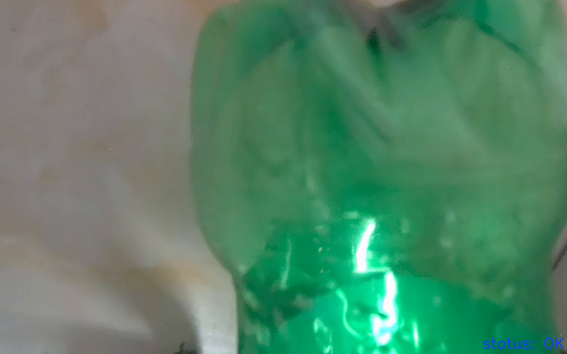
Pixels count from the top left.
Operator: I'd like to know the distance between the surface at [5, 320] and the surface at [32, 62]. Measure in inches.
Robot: That's roughly 1.9 inches.
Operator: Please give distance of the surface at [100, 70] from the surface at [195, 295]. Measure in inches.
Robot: It comes to 2.0 inches.
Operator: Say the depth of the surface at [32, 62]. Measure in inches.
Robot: Its depth is about 3.4 inches.
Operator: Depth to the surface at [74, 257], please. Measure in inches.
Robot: 3.8 inches from the camera.
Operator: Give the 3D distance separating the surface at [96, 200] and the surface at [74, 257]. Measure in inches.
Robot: Just about 0.5 inches.
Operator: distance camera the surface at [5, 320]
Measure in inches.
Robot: I'd estimate 3.9 inches.
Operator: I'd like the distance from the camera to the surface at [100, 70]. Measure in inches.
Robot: 3.5 inches or so.
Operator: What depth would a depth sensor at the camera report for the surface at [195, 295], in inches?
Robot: Roughly 4.1 inches from the viewpoint.
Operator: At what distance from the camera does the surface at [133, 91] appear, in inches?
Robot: I'd say 3.6 inches.
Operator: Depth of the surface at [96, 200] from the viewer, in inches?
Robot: The camera is 3.7 inches from the surface at [96, 200].
